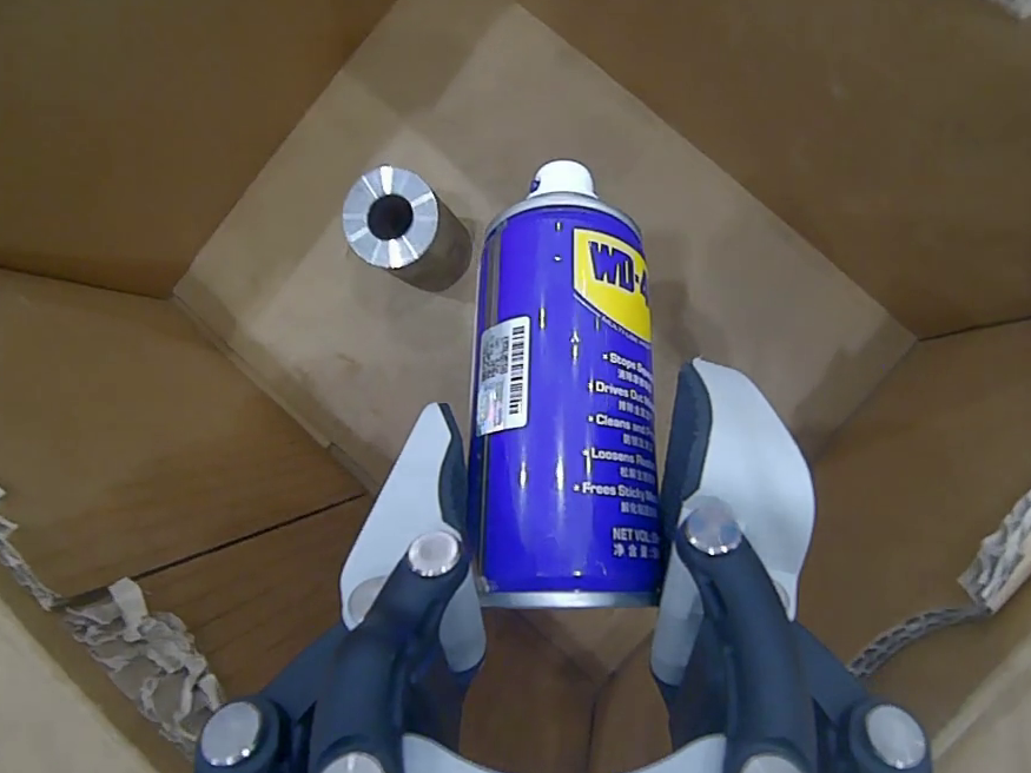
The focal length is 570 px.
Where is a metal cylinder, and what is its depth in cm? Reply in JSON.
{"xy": [400, 229], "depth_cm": 22.7}
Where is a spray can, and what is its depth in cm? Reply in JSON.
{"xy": [562, 514], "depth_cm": 9.8}
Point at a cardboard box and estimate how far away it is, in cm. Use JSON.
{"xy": [159, 5], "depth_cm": 18.4}
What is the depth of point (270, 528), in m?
0.204
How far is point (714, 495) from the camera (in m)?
0.089
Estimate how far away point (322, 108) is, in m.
0.270
